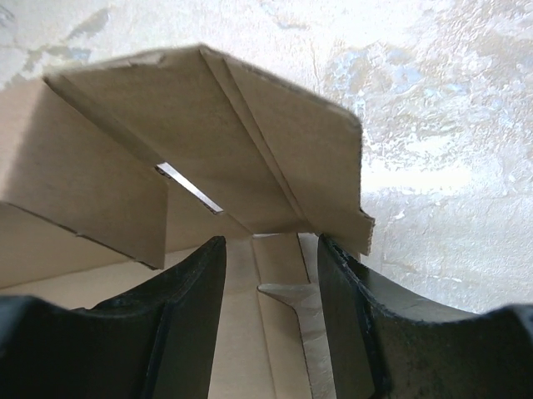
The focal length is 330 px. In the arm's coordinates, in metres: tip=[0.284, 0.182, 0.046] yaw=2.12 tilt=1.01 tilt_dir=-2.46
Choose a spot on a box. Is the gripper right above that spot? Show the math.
Box: pixel (143, 155)
Going straight down, the gripper lands at: (282, 243)
Offset right in the picture ~ -0.029 m
Offset up in the picture ~ 0.028 m
Picture right, in the arm's axes = (cos(yaw), sin(yaw)) = (cos(2.12), sin(2.12)) = (-0.522, 0.853)
Picture up, in the arm's axes = (-sin(yaw), cos(yaw)) = (-0.853, -0.522)
Move = offset right * picture right + offset up * picture up = -0.029 * (-0.522, 0.853) + 0.028 * (-0.853, -0.522) = (-0.009, -0.039) m
New position = tip + move = (0.284, 0.182) + (-0.009, -0.039) = (0.275, 0.143) m
Distance to move = sqrt((-0.009)**2 + (-0.039)**2) = 0.040 m
Lined up (within 0.02 m)? 0.040 >= 0.02, so no
